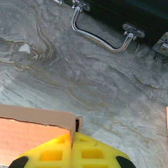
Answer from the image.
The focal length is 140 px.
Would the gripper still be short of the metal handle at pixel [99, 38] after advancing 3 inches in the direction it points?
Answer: Yes.
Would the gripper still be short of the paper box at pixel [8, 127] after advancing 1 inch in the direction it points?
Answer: No.
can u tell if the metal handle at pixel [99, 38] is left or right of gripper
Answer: Right.
